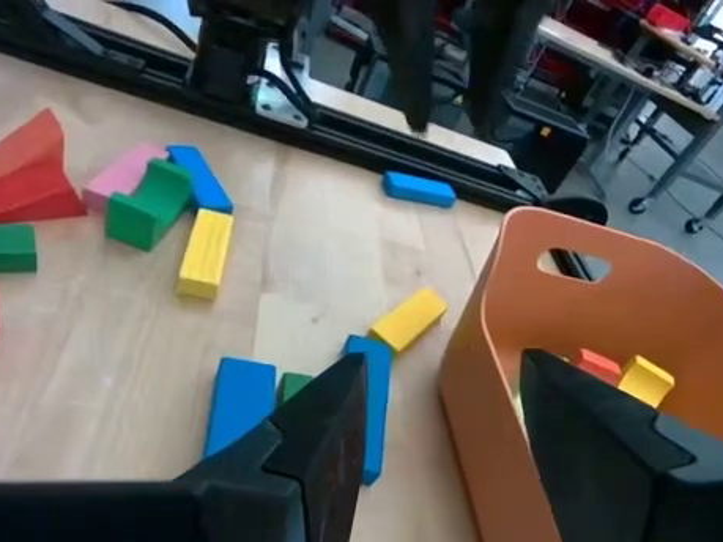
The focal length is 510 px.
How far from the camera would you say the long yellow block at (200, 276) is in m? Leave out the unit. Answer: 0.300
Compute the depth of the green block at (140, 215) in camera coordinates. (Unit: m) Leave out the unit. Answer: 0.302
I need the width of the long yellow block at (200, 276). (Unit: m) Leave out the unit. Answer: 0.023
